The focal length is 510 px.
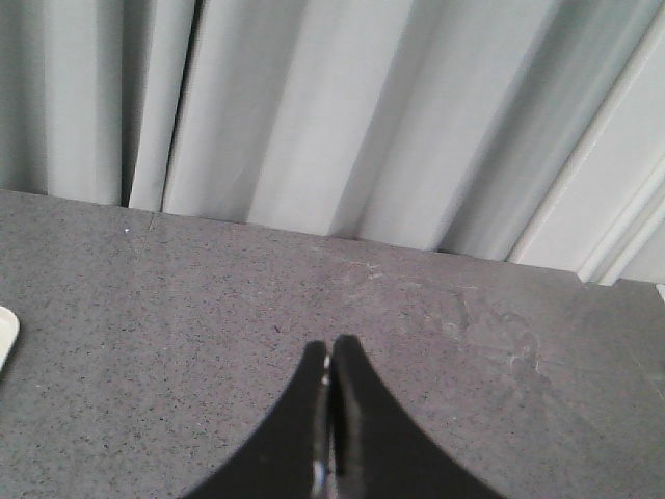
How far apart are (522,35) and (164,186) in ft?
1.59

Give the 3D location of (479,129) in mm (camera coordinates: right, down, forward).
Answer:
(199, -143, 681)

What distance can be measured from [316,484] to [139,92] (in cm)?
62.7

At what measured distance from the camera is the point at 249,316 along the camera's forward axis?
59.3 cm

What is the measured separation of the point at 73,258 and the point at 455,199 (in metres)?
0.51

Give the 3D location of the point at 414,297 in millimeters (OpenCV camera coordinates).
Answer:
(116, 82, 697)

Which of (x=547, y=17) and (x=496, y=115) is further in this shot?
(x=496, y=115)

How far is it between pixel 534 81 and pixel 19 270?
657mm

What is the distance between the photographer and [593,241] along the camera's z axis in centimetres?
80.8

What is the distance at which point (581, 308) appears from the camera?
77.2 centimetres

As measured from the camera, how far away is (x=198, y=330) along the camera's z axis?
0.56m

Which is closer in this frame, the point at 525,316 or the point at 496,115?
the point at 496,115

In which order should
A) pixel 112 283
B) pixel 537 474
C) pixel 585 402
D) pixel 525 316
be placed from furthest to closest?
pixel 525 316, pixel 585 402, pixel 112 283, pixel 537 474

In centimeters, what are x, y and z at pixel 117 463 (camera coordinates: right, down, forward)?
(-17.6, 18.8, 43.0)

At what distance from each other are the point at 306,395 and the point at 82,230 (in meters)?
0.62

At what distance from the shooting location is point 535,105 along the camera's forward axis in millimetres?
690

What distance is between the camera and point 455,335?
2.157 feet

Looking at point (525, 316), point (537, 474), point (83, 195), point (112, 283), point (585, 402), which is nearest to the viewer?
point (537, 474)

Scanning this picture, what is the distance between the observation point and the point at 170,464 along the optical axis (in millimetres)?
440

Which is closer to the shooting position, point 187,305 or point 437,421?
point 437,421

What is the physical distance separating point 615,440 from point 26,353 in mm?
630

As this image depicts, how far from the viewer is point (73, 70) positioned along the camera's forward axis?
57.4 centimetres

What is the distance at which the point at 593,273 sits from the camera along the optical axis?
0.84 m
